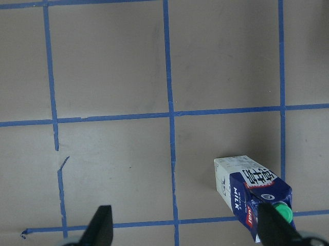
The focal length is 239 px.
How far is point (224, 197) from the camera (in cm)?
45.3
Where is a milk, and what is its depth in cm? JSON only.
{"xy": [254, 192], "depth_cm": 35.0}
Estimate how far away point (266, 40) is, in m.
0.49
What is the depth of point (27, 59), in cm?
48.6
